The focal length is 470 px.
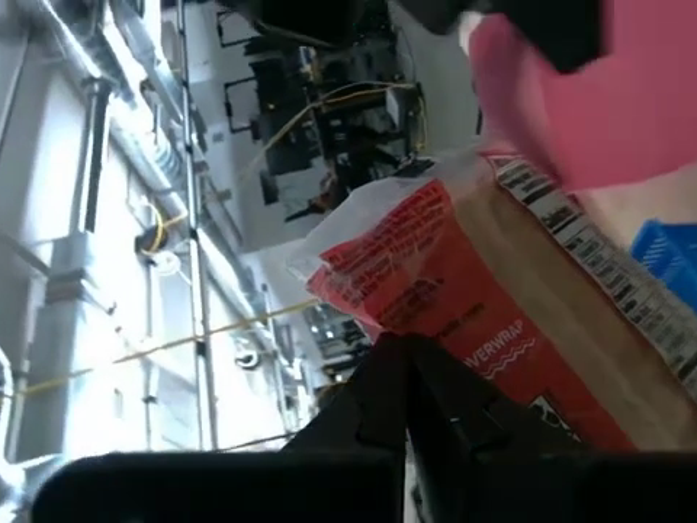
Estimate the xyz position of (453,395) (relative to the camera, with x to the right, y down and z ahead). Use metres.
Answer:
(0.016, 0.021, 0.073)

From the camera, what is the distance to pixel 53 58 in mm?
3881

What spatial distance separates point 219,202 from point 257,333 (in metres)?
1.397

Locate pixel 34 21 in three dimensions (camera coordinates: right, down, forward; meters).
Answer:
(-2.454, -1.876, 3.696)

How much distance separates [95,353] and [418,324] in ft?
11.532

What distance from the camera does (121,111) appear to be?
4348 millimetres

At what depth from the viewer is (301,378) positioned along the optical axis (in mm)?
4762

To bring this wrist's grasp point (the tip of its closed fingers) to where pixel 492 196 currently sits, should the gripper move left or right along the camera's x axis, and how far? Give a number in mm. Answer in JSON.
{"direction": "right", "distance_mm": 26}

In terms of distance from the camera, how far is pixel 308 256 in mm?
121

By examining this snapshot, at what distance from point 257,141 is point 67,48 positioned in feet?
5.731

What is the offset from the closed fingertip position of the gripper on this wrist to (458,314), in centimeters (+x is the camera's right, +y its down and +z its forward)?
(1.4, -0.8, 0.1)

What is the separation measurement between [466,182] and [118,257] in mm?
4080

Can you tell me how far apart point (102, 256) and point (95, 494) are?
384.6 centimetres

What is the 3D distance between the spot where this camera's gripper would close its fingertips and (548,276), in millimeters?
41

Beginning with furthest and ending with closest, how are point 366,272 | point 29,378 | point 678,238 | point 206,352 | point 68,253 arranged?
point 206,352
point 68,253
point 29,378
point 678,238
point 366,272

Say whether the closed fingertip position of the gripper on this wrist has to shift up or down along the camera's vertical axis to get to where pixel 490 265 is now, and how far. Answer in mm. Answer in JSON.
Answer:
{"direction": "up", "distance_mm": 19}

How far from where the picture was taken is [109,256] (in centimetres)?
363.3

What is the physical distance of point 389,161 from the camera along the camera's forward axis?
4726mm

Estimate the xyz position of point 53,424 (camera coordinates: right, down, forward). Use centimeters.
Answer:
(-163.6, 90.6, 260.0)

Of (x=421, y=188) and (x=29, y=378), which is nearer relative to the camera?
(x=421, y=188)

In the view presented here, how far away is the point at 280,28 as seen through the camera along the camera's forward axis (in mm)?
192

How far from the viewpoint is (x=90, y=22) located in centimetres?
403.3

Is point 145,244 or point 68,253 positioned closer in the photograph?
point 68,253

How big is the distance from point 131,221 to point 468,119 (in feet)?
9.531

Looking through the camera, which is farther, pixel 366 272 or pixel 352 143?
pixel 352 143

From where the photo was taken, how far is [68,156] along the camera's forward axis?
12.384ft

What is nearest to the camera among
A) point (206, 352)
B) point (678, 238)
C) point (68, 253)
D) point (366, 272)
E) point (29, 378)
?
point (366, 272)
